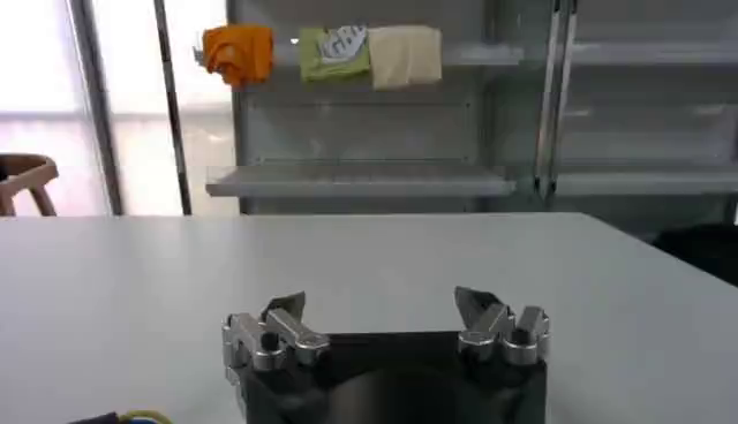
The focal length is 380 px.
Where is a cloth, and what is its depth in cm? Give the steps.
Location: (406, 44)
Edges: (371, 59), (441, 52)
Apparent span = sqrt((441 - 371)^2 + (59 - 52)^2) = 70 px
Real span ≈ 18.7 cm
Distance = focal length * real span / apparent span = 380 * 18.7 / 70 = 101.5 cm
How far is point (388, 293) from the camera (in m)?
0.341
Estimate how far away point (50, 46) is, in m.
1.596
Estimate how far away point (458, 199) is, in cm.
145.4
